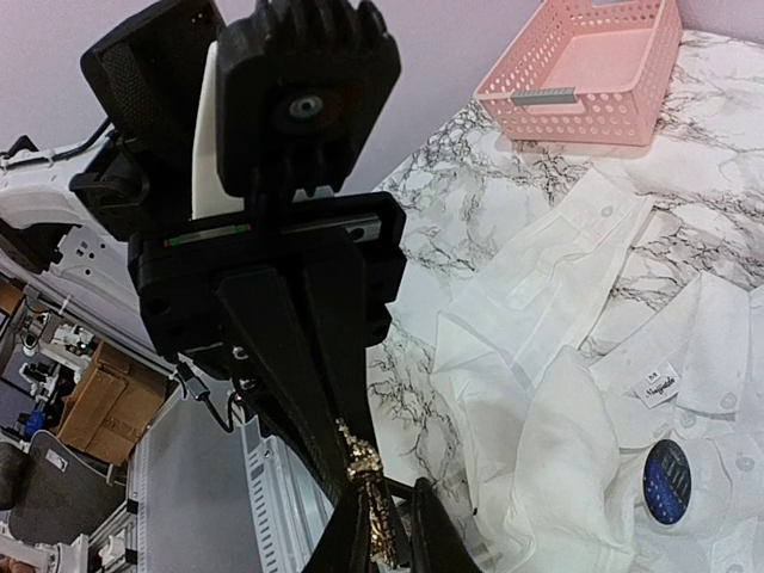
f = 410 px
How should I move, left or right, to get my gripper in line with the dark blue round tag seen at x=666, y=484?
right
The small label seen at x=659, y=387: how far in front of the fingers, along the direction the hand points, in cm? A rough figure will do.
12
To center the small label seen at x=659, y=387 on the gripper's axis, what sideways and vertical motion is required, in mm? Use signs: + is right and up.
(189, -74)
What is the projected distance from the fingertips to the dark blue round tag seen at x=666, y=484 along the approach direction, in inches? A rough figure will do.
1
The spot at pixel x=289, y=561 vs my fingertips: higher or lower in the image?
lower
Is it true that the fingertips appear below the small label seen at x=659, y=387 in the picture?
yes
